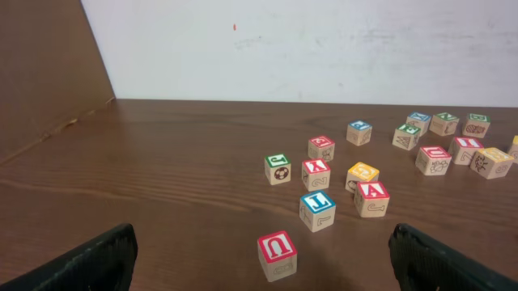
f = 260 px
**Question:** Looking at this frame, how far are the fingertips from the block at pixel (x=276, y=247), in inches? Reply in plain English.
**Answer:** Around 6.6 inches, I'd say.

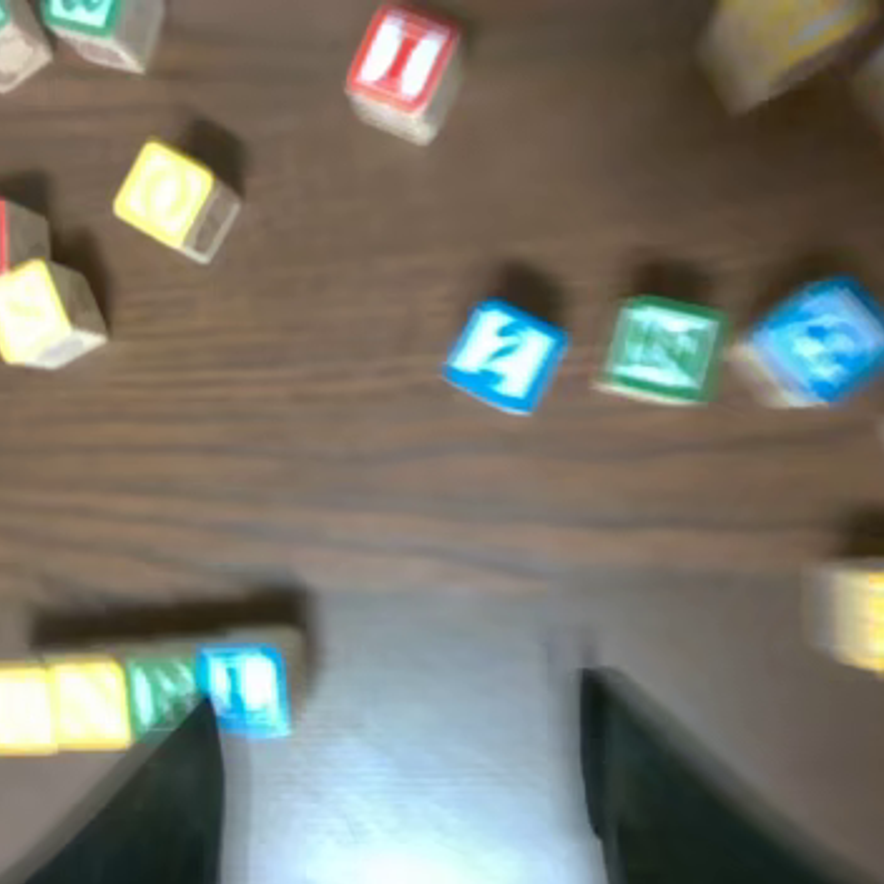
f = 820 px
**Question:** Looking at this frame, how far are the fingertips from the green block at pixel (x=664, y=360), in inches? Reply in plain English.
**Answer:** Around 7.9 inches, I'd say.

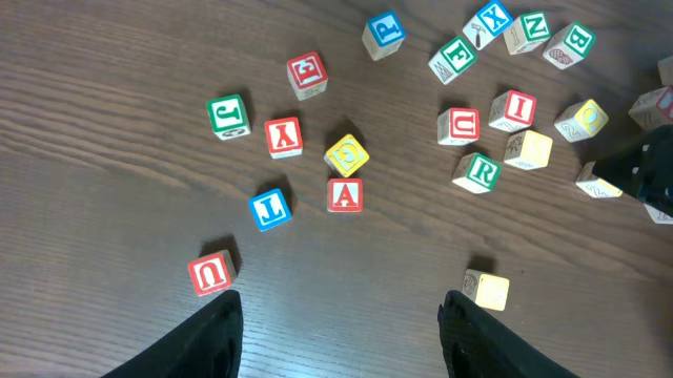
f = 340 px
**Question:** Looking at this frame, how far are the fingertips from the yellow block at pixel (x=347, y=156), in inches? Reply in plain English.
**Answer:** Around 8.9 inches, I'd say.

